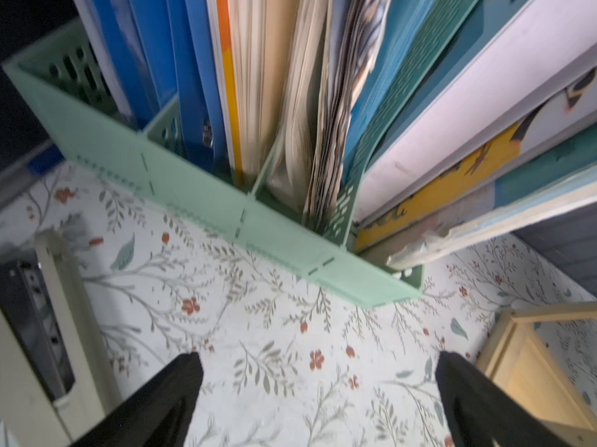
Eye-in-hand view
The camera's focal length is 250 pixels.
Please report the distance between the lens and the shelf @ [520, 371]. A rough figure will do.
=> 29 cm
Could you estimate how far the spot at [255, 283] is from the camera? A rough figure will do.
=> 25 cm
Judging from the image, how far is the spot at [464, 106] from the shelf @ [520, 371]? A rough figure will do.
=> 33 cm
If I'm looking through this camera, how far away is the spot at [209, 284]? A rough figure will do.
=> 24 cm
Depth reading at the spot at [138, 228]? A rough figure will do.
=> 24 cm
Estimate depth: the spot at [178, 349]. A rough figure will do.
=> 22 cm
Depth estimate for the spot at [102, 192], please. A rough figure will do.
=> 24 cm
